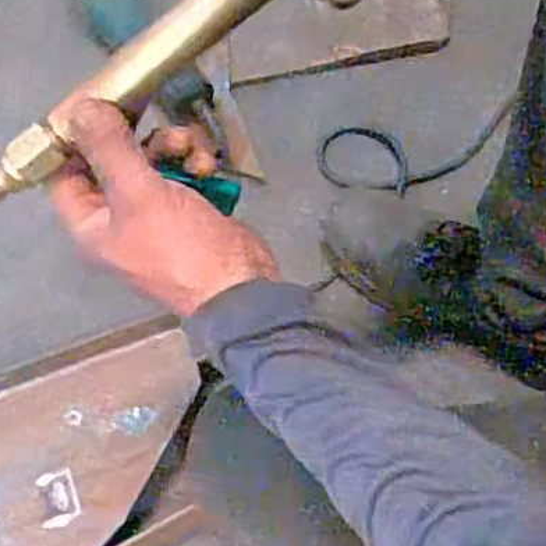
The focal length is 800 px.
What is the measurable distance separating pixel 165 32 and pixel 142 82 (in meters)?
0.03

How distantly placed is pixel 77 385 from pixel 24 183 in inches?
13.92

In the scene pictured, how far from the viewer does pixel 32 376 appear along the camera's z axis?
2.410 ft

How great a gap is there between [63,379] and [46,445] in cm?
6.1

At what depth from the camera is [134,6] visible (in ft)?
3.36

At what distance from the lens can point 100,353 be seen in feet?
2.43

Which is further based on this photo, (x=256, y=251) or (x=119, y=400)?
(x=119, y=400)

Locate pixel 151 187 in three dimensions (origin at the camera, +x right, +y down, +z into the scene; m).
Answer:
(-0.060, -0.042, 0.392)

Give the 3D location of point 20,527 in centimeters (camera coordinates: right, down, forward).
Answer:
(-21.3, 21.4, 66.9)

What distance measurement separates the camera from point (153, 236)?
381 mm

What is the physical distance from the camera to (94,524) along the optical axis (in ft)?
2.20

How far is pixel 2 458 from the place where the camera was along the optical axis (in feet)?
2.30

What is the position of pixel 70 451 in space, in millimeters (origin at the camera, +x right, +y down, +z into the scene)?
(-179, 158, 705)

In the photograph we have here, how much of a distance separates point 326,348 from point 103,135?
0.15 meters

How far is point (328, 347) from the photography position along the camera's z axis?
0.38 metres

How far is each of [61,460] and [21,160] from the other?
0.37m

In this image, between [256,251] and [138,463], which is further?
[138,463]

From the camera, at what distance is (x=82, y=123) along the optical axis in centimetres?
38.7

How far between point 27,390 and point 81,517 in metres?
0.13

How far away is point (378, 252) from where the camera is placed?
2.571ft
